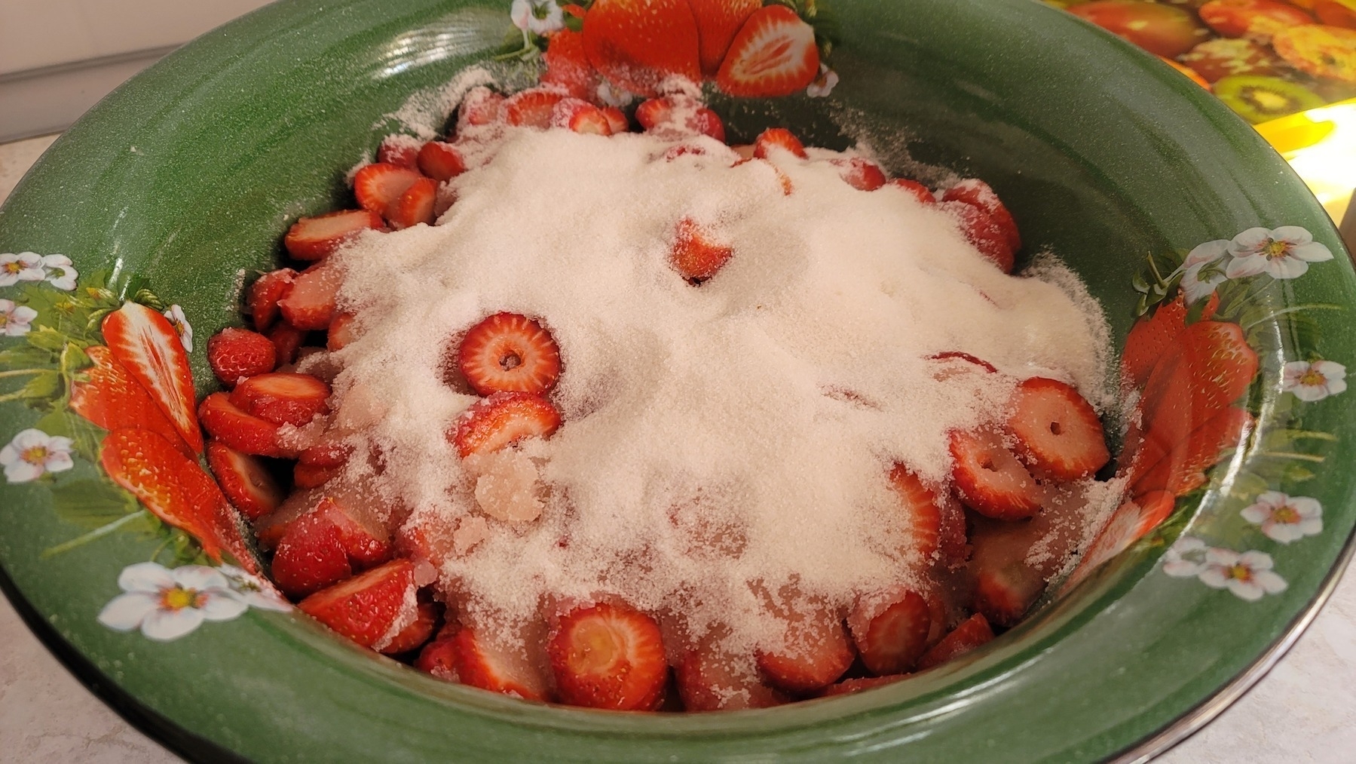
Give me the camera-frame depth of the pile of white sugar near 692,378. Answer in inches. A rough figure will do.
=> Roughly 13 in from the viewpoint.
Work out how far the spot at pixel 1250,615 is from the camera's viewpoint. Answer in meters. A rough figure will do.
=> Around 0.24 m.
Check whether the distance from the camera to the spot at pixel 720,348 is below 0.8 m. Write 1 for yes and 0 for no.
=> 1
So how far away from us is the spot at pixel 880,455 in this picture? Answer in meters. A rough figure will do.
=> Maybe 0.31 m.
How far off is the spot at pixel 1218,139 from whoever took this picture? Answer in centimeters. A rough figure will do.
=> Maybe 33 cm.
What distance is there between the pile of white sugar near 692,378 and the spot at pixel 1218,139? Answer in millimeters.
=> 153 mm
